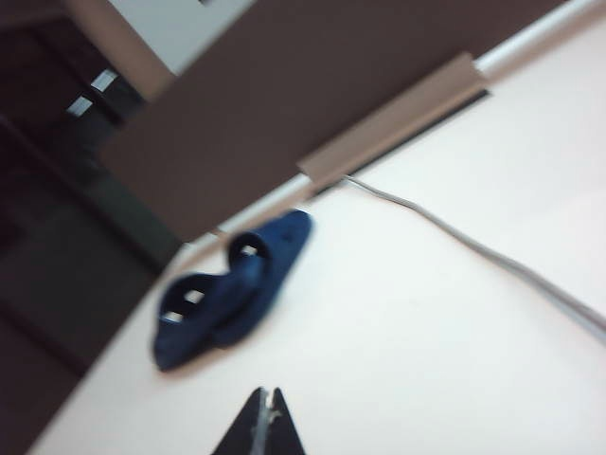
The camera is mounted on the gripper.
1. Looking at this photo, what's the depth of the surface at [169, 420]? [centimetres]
53.0 centimetres.
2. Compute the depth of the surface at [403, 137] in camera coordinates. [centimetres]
76.8 centimetres.
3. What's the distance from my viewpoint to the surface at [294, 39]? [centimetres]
77.5 centimetres.
